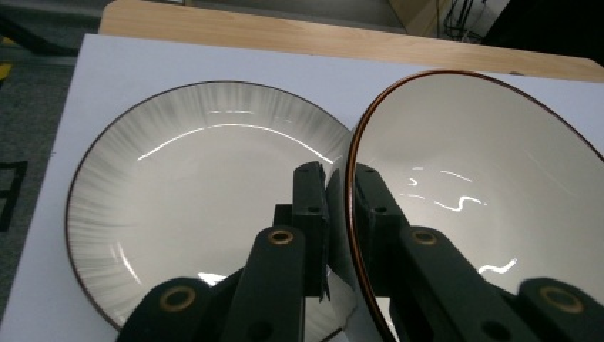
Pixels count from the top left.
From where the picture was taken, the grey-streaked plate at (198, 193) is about 20.2cm away.
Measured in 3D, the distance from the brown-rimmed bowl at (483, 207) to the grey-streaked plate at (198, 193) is 16.2cm.
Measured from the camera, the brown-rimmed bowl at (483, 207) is 13.6cm away.
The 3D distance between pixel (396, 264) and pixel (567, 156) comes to 8.1cm.
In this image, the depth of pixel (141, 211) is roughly 18.2cm.
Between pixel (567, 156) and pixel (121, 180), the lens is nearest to pixel (567, 156).
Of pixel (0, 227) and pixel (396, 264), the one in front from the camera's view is pixel (396, 264).
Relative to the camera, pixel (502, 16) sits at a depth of 124.8cm.
